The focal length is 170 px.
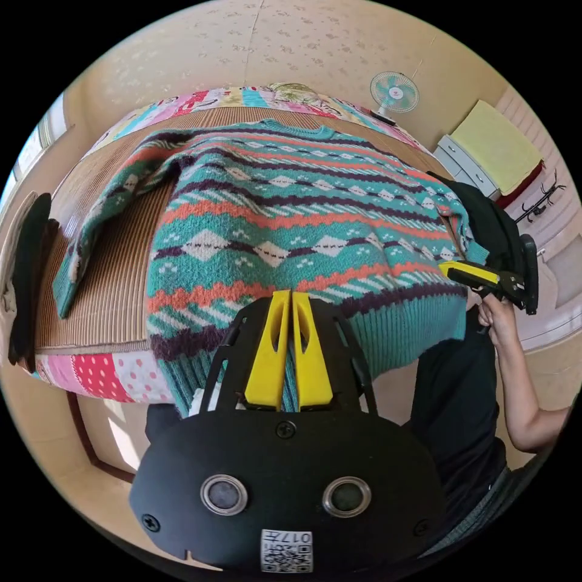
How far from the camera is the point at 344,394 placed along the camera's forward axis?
6.3 centimetres

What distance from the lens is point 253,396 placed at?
6.2cm

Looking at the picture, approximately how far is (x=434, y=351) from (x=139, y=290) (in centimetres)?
70.9

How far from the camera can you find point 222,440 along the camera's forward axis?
0.135 feet

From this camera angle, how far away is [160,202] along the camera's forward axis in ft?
0.78

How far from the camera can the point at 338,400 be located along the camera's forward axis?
0.200 ft

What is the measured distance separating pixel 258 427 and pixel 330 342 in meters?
0.05

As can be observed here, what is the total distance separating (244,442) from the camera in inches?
1.63

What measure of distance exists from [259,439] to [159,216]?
0.35m

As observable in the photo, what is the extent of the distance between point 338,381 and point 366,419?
2.2 centimetres

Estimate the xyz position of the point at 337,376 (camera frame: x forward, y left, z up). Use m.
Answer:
(0.070, -0.020, -0.035)

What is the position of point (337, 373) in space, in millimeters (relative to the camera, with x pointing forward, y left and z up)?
(71, -20, -34)

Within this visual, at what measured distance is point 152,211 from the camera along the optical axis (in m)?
0.23

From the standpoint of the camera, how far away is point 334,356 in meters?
0.08

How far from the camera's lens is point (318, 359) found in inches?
3.04

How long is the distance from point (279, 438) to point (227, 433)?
0.68 inches

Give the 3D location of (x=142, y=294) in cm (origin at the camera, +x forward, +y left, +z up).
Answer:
(18.6, 21.5, 0.5)
